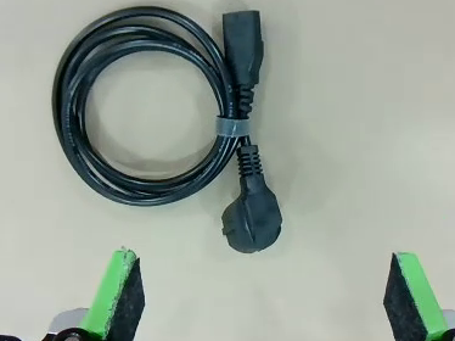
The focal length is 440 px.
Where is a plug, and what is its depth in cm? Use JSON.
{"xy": [252, 219], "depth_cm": 26.4}
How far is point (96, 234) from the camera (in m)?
0.311
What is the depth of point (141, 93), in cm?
28.2
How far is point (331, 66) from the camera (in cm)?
28.0
